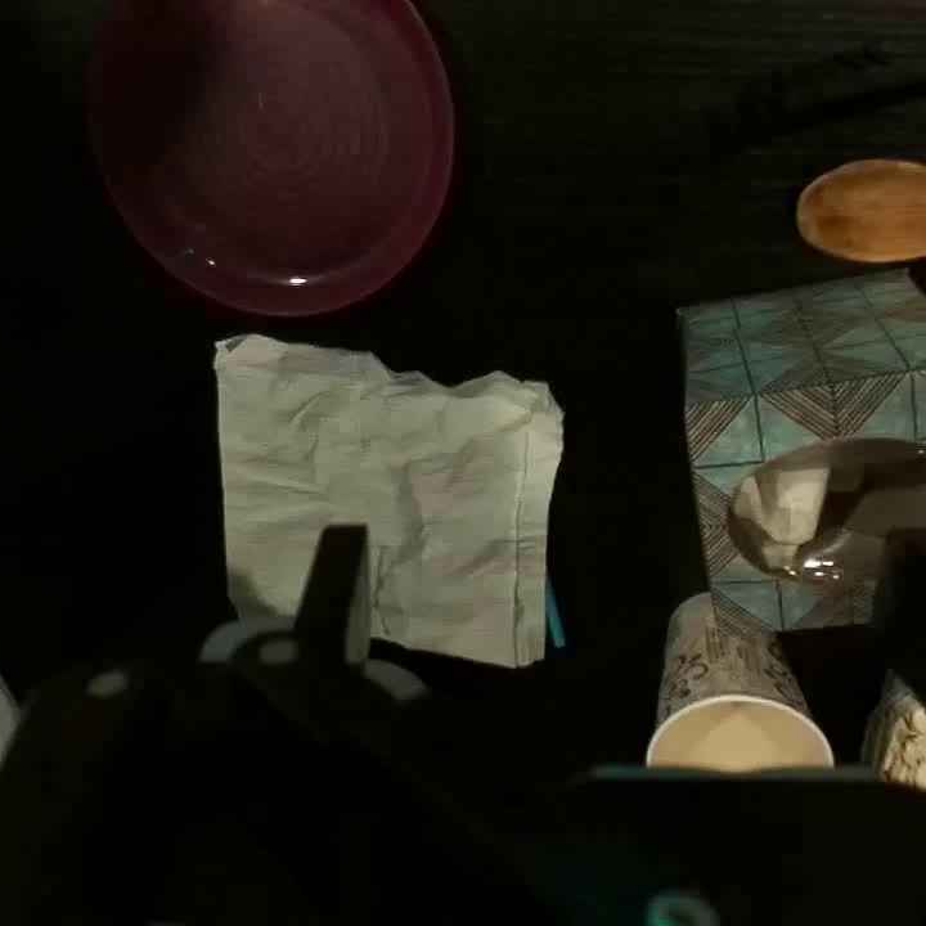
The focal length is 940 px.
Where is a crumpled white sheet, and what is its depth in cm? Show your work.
Position in the image: (392, 495)
Opposite edges: (222, 476), (547, 526)
Span in pixels = sqrt((547 - 222)^2 + (526 - 476)^2) = 329 px
Actual span ≈ 19.9 cm
Depth = focal length * actual span / span in pixels = 940 * 19.9 / 329 = 56.9 cm
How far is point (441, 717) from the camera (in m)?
0.096
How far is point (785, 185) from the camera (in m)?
0.449
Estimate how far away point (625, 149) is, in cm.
45.4
